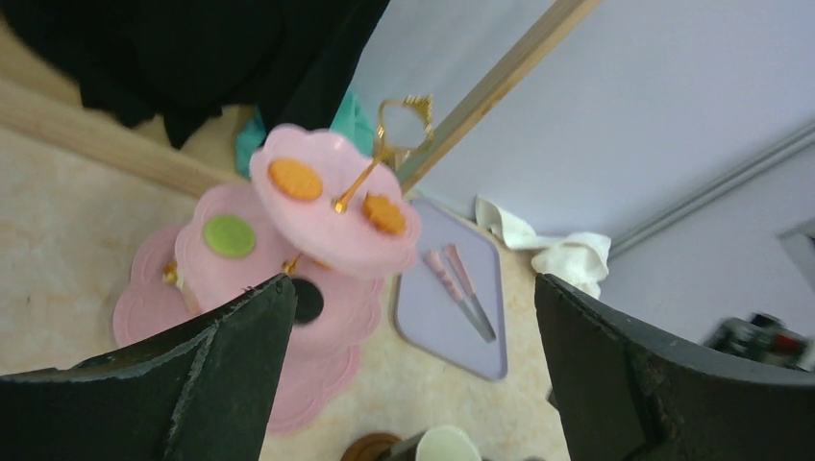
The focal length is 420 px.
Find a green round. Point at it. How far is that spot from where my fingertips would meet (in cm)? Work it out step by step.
Where the fingertips would meet: at (414, 284), depth ≈ 14.9 cm
Green round: at (228, 230), depth ≈ 37.9 cm
Ahead = object depth - fingertip depth = 37.9 - 14.9 = 23.0 cm
Right of the fingertips ≈ -17.0 cm
Down from the fingertips ≈ -1.9 cm
Distance = √(ahead² + right² + down²) = √(23.0² + (-17.0)² + (-1.9)²) = 28.7 cm
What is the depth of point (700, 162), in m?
0.815
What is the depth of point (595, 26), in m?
0.603
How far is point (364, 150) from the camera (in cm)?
66.2
